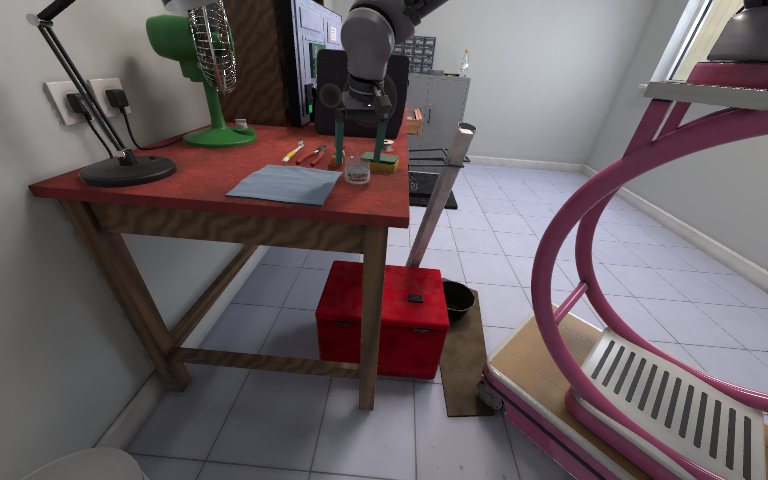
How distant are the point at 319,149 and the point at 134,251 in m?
0.608

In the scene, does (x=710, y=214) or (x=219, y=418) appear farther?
(x=710, y=214)

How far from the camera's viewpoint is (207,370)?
1.060m

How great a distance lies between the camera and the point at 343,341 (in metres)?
0.994

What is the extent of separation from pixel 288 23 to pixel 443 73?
7.417ft

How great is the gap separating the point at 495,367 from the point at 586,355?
0.341 metres

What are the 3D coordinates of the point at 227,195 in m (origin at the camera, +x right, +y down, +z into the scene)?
(-0.314, -0.089, 0.580)

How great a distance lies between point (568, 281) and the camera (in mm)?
1645

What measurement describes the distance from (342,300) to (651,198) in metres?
2.913

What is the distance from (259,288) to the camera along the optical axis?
143.9 centimetres

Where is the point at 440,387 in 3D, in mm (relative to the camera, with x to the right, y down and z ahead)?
(207, 541, 1062)

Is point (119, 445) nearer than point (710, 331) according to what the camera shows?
Yes

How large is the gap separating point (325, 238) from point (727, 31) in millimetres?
915

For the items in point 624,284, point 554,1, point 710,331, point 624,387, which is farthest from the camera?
point 554,1

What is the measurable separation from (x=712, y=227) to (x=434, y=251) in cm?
195.9

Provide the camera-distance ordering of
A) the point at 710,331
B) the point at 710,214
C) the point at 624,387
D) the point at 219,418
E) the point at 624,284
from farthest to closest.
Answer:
the point at 710,214
the point at 624,284
the point at 710,331
the point at 219,418
the point at 624,387

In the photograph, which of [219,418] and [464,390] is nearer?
[219,418]

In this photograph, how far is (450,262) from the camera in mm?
1730

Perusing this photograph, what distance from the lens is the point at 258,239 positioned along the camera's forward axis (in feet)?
2.131

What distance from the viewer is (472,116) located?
318.9 cm

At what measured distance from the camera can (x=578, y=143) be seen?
128.77 inches

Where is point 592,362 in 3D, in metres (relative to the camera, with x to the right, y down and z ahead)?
(0.628, 0.369, 0.873)

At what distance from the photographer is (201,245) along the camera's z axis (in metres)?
1.130
